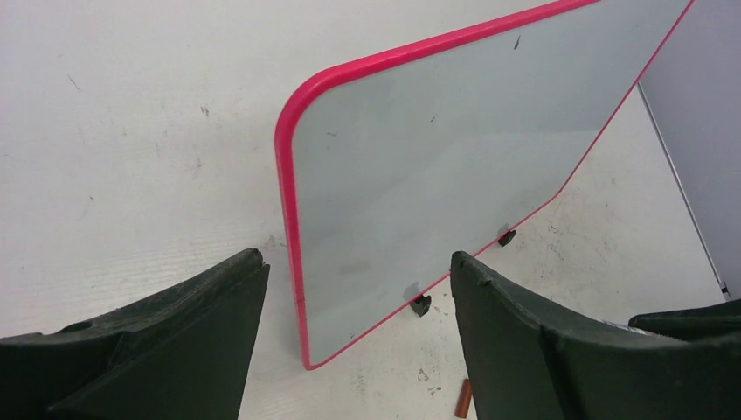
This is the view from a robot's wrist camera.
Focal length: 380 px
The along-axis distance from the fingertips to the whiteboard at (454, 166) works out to 10.5 centimeters.
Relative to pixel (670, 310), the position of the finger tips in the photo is higher.
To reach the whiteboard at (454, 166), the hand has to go right.
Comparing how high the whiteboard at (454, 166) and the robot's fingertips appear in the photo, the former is higher.
